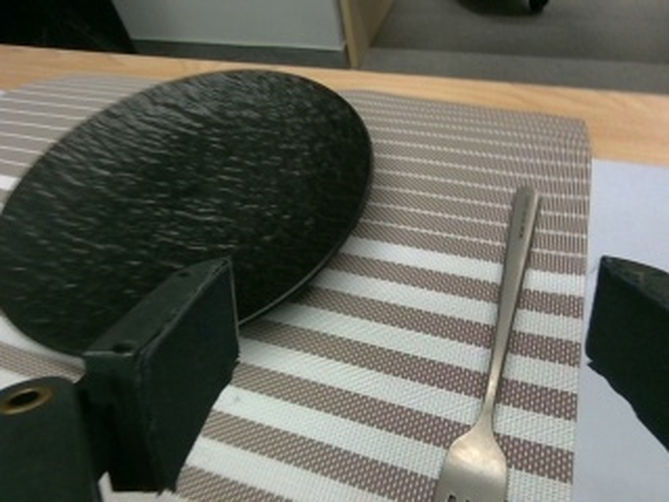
- the spot at pixel (124,51) vs the spot at pixel (659,103), which is further away
- the spot at pixel (124,51)
- Which is nearer in depth, the spot at pixel (327,325) or the spot at pixel (559,42)?
- the spot at pixel (327,325)
- Tell me the distance from the camera to the spot at pixel (51,34).
- about 127.0 cm
- So how much further back is the spot at pixel (210,427) than the spot at pixel (647,398), then?
- about 11.1 cm
